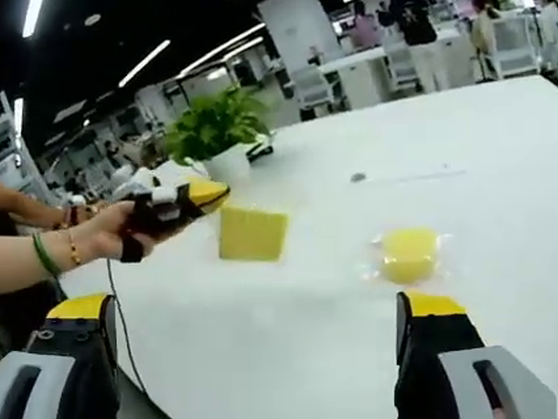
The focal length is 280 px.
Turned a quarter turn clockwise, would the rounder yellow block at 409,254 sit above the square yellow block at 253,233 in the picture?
no
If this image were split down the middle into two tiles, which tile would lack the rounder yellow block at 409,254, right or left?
left
